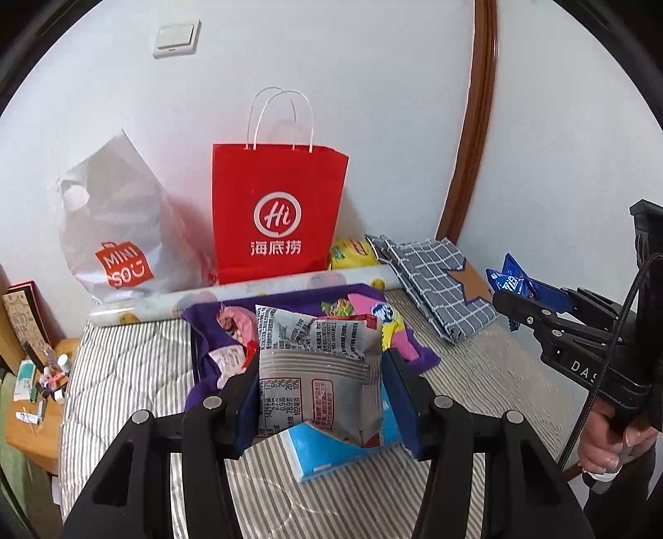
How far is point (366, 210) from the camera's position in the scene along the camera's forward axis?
2.106ft

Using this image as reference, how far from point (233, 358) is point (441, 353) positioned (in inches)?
13.96

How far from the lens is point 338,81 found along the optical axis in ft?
1.36

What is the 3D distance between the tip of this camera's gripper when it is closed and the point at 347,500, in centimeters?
21.4

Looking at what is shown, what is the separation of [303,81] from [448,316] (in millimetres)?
564

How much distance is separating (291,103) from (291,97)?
0.01 meters

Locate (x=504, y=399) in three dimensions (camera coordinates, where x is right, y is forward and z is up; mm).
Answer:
(313, 338, -197)

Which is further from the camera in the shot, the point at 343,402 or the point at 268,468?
the point at 268,468

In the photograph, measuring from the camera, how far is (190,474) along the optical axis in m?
0.04

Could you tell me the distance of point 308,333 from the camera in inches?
4.07

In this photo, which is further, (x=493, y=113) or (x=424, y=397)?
(x=493, y=113)

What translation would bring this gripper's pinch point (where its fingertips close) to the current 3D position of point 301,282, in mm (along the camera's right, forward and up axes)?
(-47, 333, 44)

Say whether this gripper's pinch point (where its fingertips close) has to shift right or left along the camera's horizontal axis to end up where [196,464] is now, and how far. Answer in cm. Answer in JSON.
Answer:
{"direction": "left", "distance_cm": 3.2}

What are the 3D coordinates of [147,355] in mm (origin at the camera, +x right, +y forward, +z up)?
(-280, 314, -105)

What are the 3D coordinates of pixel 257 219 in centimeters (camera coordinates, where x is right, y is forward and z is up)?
(-12.0, 41.7, 11.9)

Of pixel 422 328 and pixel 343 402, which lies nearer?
pixel 343 402

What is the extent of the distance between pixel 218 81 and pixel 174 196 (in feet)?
0.83

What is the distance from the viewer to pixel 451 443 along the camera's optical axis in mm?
54

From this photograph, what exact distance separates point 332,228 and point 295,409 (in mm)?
422

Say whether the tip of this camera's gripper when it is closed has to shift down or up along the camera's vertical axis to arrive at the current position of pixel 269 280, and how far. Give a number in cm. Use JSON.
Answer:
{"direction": "up", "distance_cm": 4.8}

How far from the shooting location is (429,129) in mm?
559

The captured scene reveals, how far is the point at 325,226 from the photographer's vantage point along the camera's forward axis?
18.49 inches

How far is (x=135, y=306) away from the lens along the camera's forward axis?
0.34 meters

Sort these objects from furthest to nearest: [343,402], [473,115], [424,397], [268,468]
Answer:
[473,115]
[268,468]
[343,402]
[424,397]

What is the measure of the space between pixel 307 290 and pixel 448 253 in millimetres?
421

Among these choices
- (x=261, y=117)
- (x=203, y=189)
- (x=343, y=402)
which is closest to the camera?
(x=343, y=402)

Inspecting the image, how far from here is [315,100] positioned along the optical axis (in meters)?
0.43
